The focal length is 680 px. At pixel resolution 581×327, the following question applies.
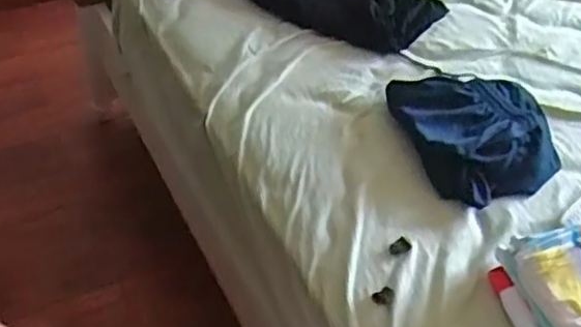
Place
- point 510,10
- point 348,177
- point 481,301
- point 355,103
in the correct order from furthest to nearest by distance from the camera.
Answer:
point 510,10, point 355,103, point 348,177, point 481,301

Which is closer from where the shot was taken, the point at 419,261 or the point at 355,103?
the point at 419,261

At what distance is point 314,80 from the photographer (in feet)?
3.70

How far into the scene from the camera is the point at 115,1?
131.1 cm

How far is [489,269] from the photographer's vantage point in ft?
3.01

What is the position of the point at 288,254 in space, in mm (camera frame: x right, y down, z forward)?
(-3, 127, 954)

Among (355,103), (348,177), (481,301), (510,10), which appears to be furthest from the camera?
(510,10)

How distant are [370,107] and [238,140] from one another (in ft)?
0.73

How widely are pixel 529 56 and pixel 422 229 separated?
0.46 metres

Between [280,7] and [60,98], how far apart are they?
0.65 meters

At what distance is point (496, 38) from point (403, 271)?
54.6 cm

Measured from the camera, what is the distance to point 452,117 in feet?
3.46

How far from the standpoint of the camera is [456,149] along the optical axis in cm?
100.0

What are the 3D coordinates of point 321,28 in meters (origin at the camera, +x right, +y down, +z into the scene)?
(0.054, -0.239, 1.205)

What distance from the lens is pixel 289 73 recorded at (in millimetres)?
1134

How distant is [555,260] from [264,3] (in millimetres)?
666

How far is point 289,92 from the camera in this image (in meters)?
1.11

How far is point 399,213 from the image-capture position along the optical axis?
0.97 m

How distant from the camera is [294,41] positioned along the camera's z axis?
3.899ft

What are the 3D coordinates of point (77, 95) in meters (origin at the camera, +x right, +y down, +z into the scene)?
(-0.500, -0.159, 1.567)

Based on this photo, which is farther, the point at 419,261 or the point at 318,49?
the point at 318,49

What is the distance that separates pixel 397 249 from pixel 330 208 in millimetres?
111

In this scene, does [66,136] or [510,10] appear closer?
[510,10]
